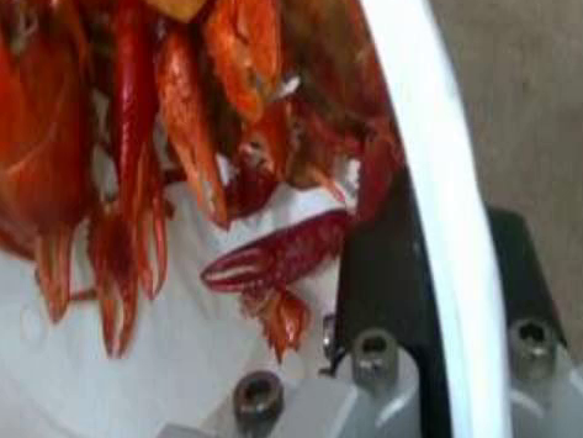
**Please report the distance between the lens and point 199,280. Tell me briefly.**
18.8 cm.

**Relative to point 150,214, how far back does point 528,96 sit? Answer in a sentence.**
That's about 50.3 cm.

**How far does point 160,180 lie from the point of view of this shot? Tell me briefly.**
Estimated at 17.9 cm.

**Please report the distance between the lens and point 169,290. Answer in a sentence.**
It's 19.2 cm away.

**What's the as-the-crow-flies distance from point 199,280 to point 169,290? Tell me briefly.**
roughly 1.0 cm

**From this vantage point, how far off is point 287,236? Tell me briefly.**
Estimated at 17.6 cm.

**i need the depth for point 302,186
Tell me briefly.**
Somewhere near 17.1 cm.

